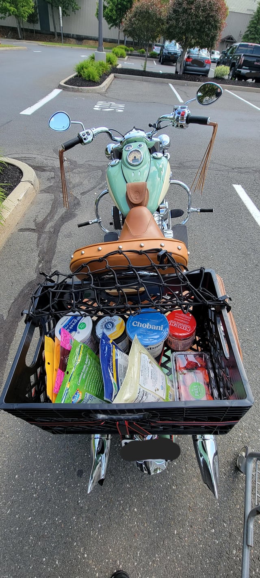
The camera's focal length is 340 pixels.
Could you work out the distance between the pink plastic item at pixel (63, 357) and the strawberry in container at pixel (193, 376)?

30.3 cm

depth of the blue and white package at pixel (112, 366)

70.7 cm

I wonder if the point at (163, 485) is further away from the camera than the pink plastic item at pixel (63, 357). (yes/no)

yes

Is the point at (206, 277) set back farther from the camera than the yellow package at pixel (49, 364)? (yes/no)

yes

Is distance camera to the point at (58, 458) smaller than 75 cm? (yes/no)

no

